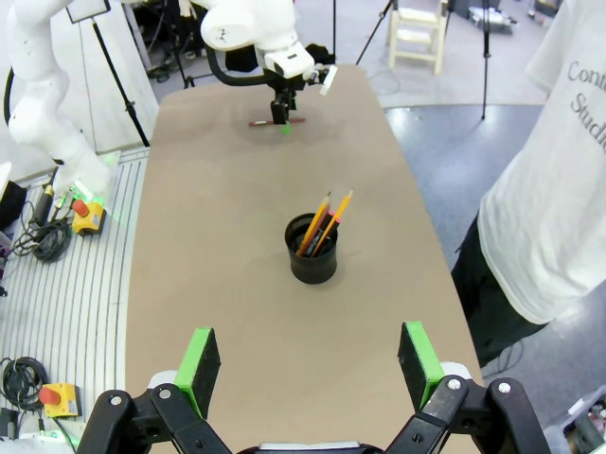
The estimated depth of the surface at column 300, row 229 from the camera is 56.4 cm.
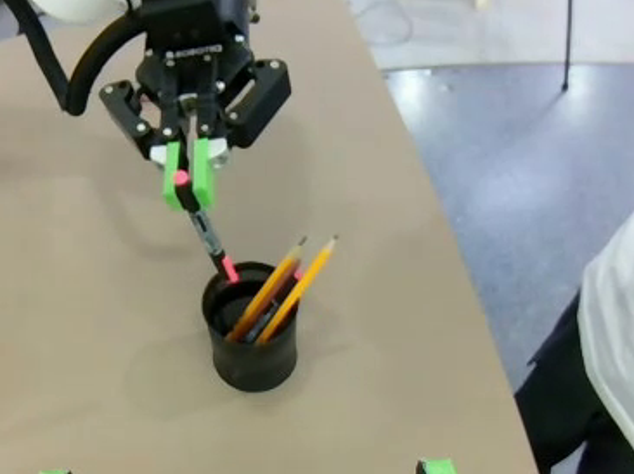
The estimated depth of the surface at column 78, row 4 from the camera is 48.5 cm.
